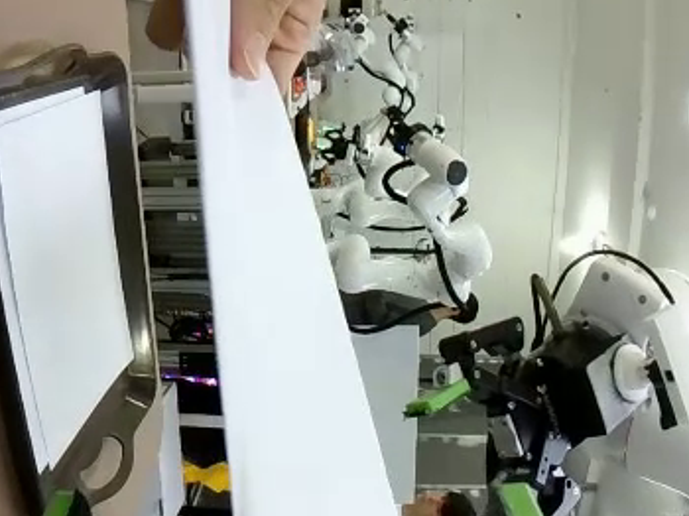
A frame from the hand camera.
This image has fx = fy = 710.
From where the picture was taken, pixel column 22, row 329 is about 51.2 cm away.
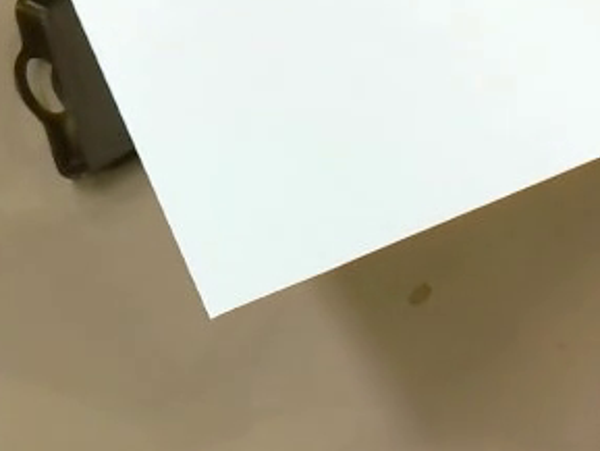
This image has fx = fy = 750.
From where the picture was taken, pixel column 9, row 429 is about 54.3 cm away.
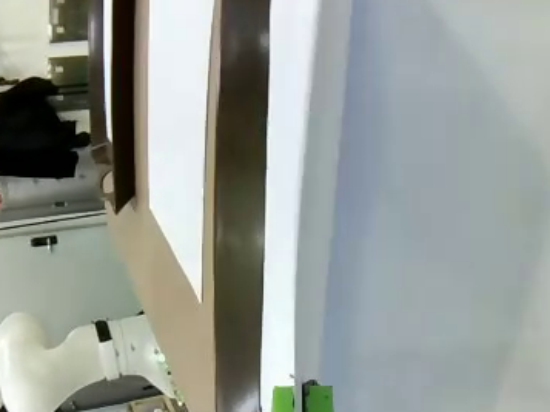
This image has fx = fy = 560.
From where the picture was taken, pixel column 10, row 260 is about 426.6 cm away.
